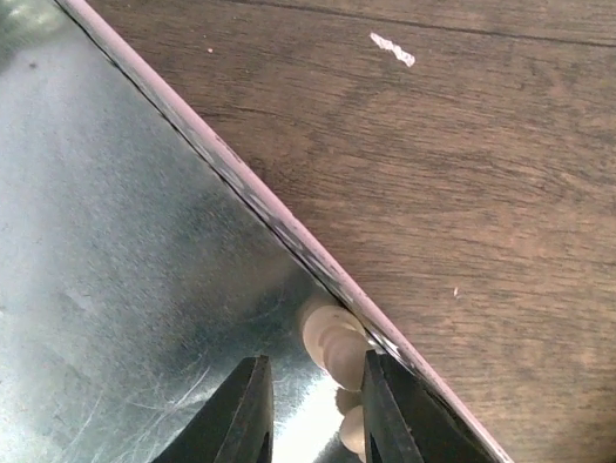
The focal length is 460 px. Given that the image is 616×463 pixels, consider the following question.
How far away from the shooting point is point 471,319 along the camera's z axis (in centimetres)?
13.5

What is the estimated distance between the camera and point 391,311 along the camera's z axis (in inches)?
5.15

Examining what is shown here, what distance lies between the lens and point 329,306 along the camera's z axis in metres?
0.125

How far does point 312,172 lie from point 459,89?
5.1cm

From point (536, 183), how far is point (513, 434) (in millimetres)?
76

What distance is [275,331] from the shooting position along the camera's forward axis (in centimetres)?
12.3

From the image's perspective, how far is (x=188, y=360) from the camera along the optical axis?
120 mm

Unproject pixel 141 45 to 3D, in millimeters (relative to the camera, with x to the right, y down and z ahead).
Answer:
(-44, -49, 119)

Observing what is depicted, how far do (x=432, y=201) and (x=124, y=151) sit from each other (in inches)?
3.33

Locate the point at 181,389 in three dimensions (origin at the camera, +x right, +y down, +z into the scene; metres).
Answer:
(-0.033, 0.041, 0.120)

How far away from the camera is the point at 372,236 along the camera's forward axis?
0.130m

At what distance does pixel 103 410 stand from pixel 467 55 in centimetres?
14.0

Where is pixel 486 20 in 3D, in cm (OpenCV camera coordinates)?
(5.4, -6.4, 13.5)

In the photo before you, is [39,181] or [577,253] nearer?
[39,181]

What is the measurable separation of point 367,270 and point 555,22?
97mm

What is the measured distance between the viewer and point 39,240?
113mm

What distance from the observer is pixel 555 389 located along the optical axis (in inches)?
5.51

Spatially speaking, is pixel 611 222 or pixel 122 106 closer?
pixel 122 106

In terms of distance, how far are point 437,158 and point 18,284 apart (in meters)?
0.115

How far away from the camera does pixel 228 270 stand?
0.121 meters

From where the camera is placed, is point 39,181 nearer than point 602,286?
Yes
